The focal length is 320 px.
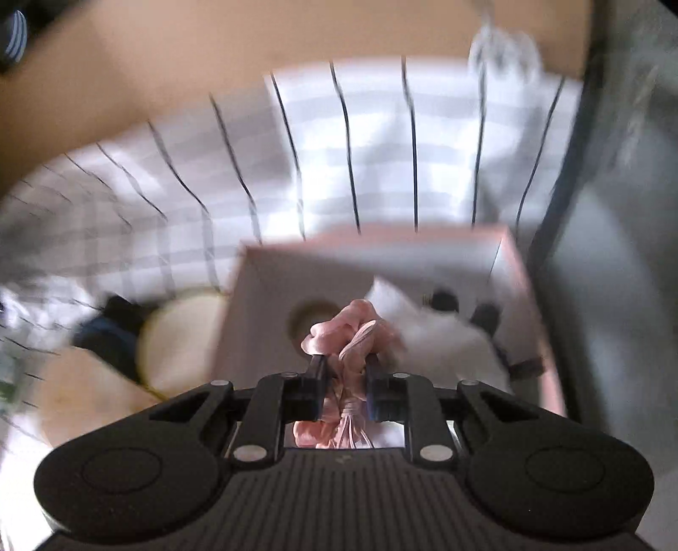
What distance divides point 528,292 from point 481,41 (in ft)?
0.571

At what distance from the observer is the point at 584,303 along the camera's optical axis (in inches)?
6.50

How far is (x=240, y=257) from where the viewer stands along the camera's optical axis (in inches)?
8.98

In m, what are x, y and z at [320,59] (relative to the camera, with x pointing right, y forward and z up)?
(-0.018, 0.173, 0.158)

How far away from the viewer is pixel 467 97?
152 mm

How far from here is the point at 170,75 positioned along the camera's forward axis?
0.170 m

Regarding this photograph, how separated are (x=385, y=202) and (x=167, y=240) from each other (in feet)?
0.683

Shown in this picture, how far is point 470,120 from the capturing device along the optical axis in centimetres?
16.5

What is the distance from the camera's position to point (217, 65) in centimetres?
17.1

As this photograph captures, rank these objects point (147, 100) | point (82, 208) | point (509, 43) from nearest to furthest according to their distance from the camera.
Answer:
1. point (509, 43)
2. point (147, 100)
3. point (82, 208)

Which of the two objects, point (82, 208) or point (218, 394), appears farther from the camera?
point (82, 208)

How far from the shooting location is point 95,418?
12.8 centimetres

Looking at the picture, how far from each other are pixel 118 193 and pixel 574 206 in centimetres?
36.1

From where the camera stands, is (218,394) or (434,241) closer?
(218,394)

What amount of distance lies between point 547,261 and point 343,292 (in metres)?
0.167

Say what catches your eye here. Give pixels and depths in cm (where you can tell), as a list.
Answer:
- white black-gridded tablecloth [381,140]: 20.3 cm
- round cream-lidded jar [182,334]: 26.3 cm
- white cloth glove [440,334]
- crumpled pink fabric scrunchie [341,339]
- open pink cardboard box [514,263]: 21.1 cm

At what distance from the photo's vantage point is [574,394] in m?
0.169

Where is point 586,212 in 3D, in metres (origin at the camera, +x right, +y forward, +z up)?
(0.154, 0.155, 0.050)
